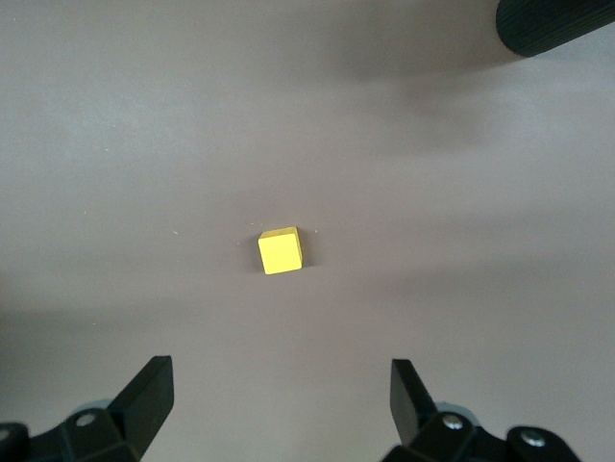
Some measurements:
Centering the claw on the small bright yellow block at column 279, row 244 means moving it 0.026 m left and 0.006 m up.
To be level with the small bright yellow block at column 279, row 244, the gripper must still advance 0.325 m.
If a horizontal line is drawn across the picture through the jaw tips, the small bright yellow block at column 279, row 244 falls above it.
